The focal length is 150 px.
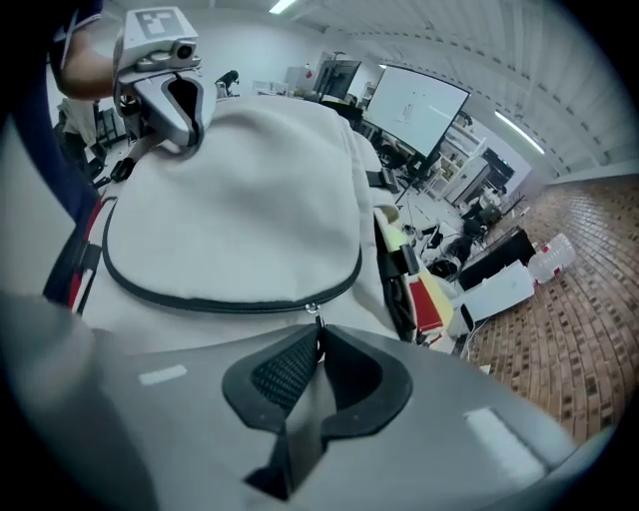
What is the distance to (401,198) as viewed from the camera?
8.022 ft

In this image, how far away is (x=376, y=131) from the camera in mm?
2924

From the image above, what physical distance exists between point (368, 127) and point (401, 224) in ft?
9.458

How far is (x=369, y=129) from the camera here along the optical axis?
3.003m

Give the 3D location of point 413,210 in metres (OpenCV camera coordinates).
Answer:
(1.560, -0.704, 2.337)

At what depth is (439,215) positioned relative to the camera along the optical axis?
2745 millimetres

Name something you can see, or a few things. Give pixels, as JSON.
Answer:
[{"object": "soft cream canvas bag", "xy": [251, 180]}]

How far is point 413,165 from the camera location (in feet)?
8.828

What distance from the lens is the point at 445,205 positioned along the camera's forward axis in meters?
3.434

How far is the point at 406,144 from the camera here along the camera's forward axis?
4.721 ft

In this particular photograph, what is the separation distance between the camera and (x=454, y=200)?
3.734 meters

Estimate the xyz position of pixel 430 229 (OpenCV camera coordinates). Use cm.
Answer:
(127.3, -25.7, 156.2)
